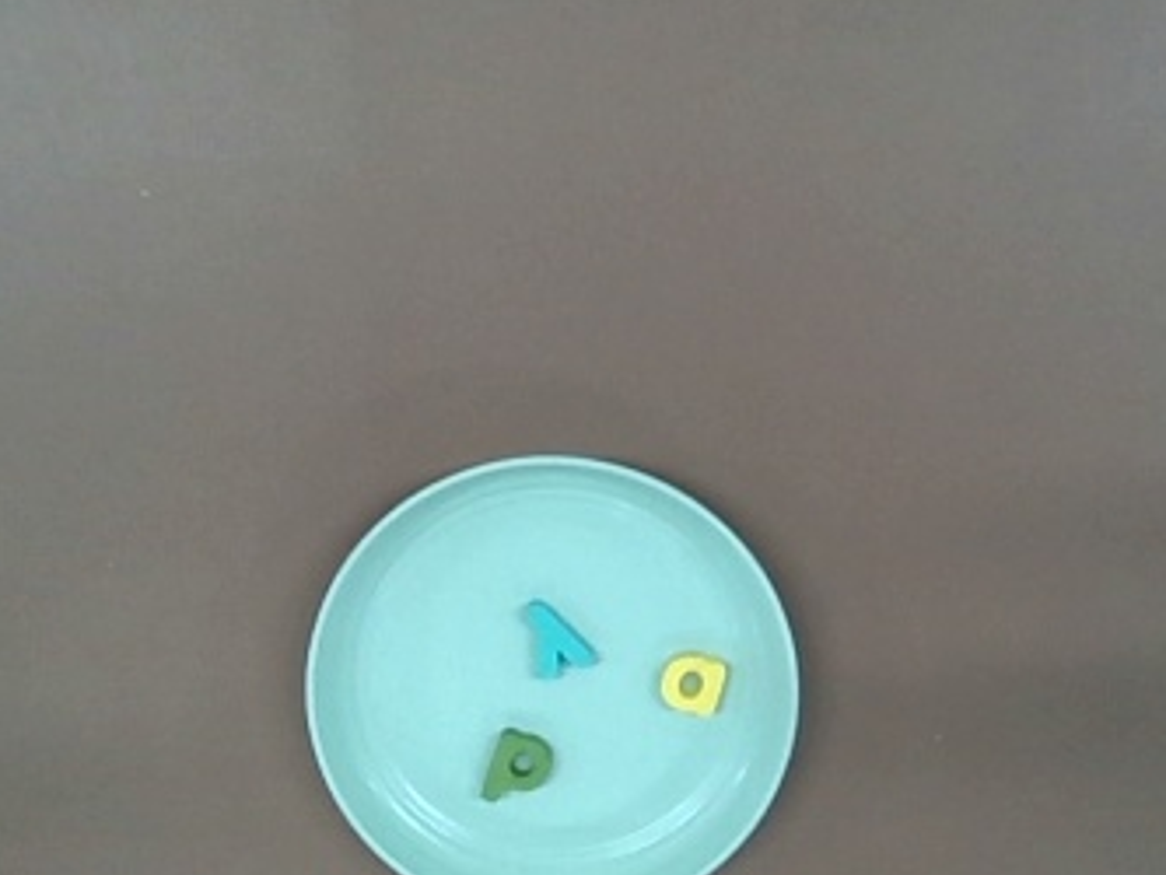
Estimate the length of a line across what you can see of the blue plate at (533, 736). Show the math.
Real size ≈ 19.7 cm
Edge pixels: (309, 691), (796, 691)
Size in the image = 796 - 309 = 487 px
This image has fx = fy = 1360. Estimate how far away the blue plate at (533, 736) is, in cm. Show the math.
Depth = focal length * real size / size in the image = 1360 * 19.7 / 487 = 55.0 cm
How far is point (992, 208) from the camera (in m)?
0.53
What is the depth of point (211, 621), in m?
0.57
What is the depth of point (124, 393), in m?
0.55
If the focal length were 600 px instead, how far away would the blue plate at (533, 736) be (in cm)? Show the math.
Depth = focal length * real size / size in the image = 600 * 19.7 / 487 = 24.3 cm
